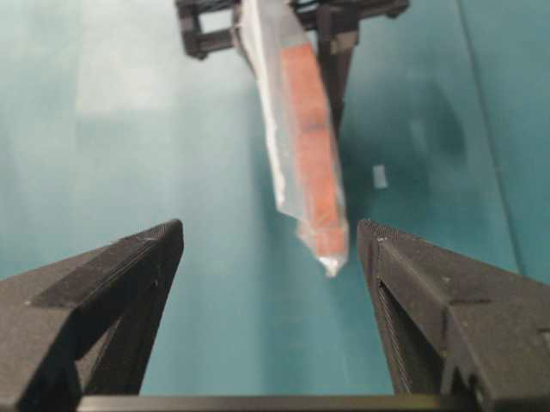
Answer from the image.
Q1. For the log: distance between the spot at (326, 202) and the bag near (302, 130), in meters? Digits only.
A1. 0.048

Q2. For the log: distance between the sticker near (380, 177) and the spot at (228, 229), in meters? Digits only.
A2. 0.123

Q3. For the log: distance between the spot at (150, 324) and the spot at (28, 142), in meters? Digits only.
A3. 0.394

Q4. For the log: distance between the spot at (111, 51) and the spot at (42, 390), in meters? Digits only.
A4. 0.457

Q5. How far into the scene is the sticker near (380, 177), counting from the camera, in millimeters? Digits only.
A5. 426

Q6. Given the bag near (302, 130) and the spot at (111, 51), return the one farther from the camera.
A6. spot at (111, 51)

